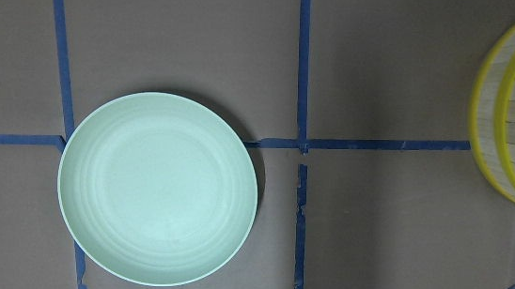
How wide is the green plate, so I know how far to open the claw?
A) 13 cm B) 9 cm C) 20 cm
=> C
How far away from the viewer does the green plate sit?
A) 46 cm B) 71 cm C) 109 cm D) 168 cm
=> A
